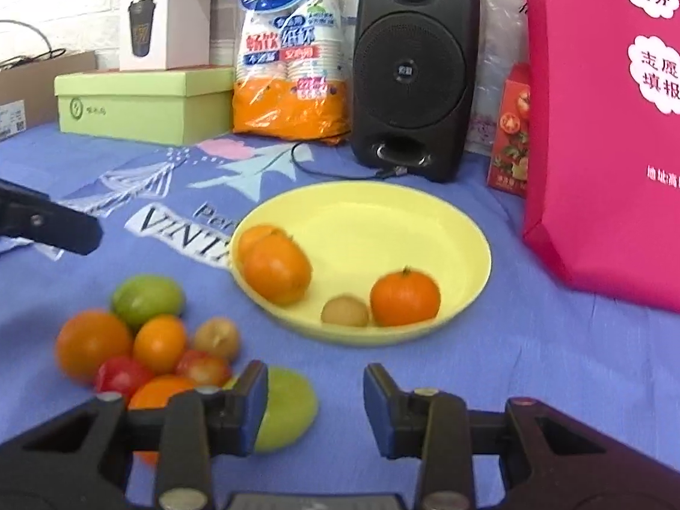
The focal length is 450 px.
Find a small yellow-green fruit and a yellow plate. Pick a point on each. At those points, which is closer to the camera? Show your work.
Small yellow-green fruit: at (344, 311), depth ≈ 25.3 cm
Yellow plate: at (369, 215), depth ≈ 37.7 cm
Comparison: 25.3 < 37.7
Answer: small yellow-green fruit
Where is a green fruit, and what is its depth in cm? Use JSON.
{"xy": [290, 413], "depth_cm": 18.3}
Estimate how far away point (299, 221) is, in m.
0.364
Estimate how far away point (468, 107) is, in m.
0.399
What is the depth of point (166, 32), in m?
0.512
